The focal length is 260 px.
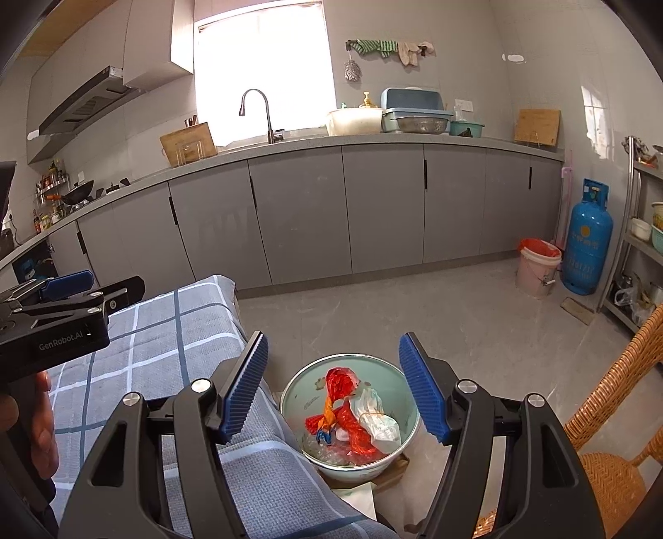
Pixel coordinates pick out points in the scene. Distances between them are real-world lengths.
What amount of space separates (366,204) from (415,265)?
45.6 cm

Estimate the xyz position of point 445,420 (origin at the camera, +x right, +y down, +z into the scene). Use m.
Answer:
(0.037, 0.048, 0.067)

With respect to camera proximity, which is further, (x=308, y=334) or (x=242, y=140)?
(x=242, y=140)

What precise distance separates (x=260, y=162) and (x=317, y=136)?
638 mm

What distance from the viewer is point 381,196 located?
117.0 centimetres

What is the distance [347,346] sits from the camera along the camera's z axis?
1.01m

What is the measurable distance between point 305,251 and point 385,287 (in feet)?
1.53

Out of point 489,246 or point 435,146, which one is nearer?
point 435,146

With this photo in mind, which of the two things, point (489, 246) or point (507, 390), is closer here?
point (507, 390)

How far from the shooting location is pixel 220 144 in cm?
143.4

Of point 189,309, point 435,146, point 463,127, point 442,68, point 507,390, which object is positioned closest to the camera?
point 189,309

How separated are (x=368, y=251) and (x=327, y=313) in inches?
14.81

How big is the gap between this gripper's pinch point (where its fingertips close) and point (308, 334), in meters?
0.99

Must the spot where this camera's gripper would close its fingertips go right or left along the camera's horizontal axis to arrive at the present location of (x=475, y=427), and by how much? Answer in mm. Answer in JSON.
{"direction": "right", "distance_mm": 42}

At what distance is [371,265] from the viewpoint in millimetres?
1340

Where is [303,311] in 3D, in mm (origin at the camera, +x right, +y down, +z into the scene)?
(-140, 193, 1237)

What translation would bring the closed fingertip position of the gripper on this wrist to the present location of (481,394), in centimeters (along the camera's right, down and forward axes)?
(5.0, 0.5, -5.9)

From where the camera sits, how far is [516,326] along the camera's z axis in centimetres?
93.7

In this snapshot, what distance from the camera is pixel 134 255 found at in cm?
113.8

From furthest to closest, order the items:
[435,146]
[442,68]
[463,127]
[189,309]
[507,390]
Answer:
[442,68] → [463,127] → [435,146] → [507,390] → [189,309]

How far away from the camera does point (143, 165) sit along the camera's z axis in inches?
54.43

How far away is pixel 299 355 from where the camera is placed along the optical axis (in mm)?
988

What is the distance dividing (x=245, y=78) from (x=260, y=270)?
4.183 ft

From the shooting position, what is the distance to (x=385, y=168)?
3.633 feet

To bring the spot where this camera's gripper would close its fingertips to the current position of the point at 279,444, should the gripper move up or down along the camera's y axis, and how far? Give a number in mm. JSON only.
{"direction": "down", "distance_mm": 141}

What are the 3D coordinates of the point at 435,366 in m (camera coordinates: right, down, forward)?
(0.041, 0.038, 0.091)

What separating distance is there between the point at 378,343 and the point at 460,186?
0.90 m
